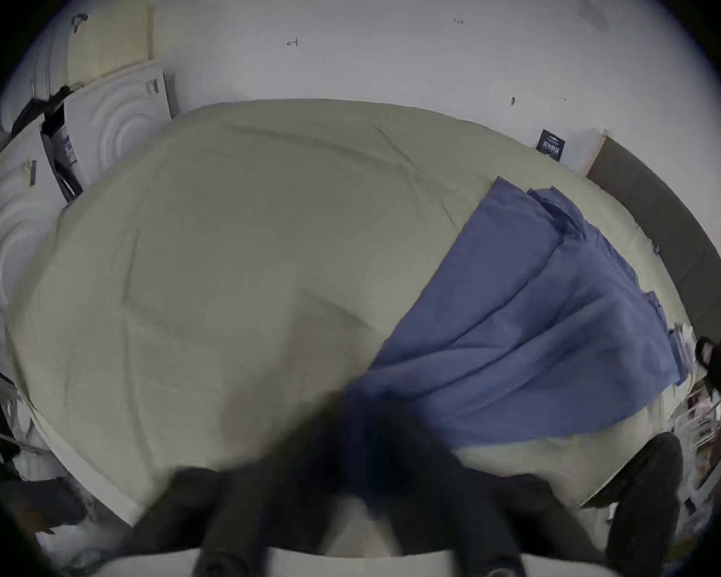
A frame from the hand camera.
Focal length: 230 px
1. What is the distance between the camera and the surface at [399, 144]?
363 mm
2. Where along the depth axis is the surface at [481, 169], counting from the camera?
356 mm
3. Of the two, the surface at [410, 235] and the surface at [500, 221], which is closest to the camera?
the surface at [410, 235]
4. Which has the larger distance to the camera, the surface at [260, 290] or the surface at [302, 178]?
the surface at [302, 178]
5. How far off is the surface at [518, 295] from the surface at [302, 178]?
256 mm
